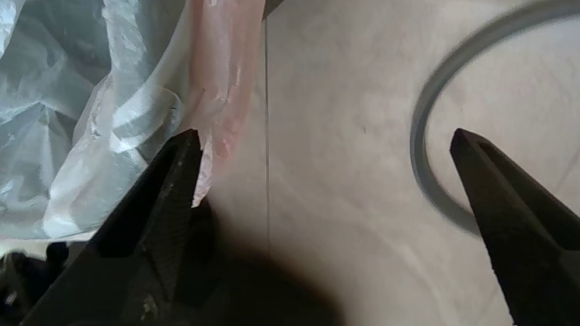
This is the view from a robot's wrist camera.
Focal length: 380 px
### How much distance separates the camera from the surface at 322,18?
0.342 m.

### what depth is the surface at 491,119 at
0.343 m.

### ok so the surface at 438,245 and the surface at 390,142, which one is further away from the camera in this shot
The surface at 438,245.

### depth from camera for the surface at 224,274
0.560 m.

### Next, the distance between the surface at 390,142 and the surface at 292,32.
0.151 m.

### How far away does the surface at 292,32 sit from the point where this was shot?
0.359 m.

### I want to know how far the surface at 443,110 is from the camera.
0.353 m.

